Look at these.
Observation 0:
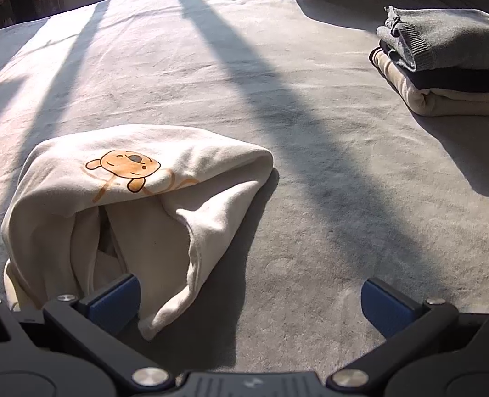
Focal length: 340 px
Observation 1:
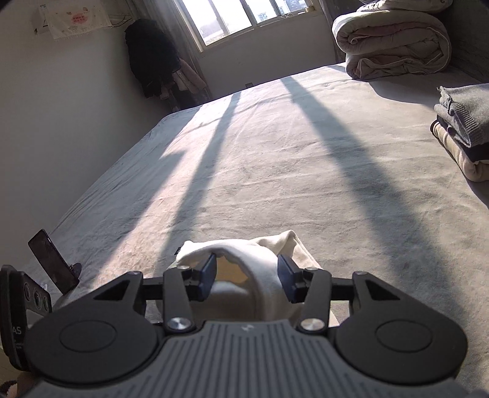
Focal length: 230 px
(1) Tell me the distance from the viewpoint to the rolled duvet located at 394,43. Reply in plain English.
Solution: Measured from the camera, the rolled duvet located at 394,43 is 53.3 cm away.
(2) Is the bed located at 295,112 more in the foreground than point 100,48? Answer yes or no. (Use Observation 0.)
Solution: yes
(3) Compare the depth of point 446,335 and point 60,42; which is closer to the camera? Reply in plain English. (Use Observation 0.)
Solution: Weighing point 446,335 against point 60,42 for camera distance, the nearer is point 446,335.
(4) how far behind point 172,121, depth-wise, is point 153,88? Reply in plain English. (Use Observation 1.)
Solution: The front-to-back separation from point 172,121 back to point 153,88 is 65.7 cm.
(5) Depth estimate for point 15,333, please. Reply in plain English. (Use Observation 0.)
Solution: By my estimate, point 15,333 is 6.1 cm from the camera.
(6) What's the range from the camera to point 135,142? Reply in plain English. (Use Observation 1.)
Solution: Point 135,142 sits 202.9 cm from the camera.
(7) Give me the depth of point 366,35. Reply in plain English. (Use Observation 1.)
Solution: Relative to the camera, point 366,35 sits at a depth of 56.5 cm.
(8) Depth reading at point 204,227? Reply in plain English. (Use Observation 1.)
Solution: The distance between the lens and point 204,227 is 37.2 cm.
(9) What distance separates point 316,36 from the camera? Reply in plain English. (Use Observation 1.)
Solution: Seen from the camera, point 316,36 lies at a depth of 169.3 cm.
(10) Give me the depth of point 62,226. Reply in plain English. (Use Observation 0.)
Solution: Measured from the camera, point 62,226 is 20.7 cm away.
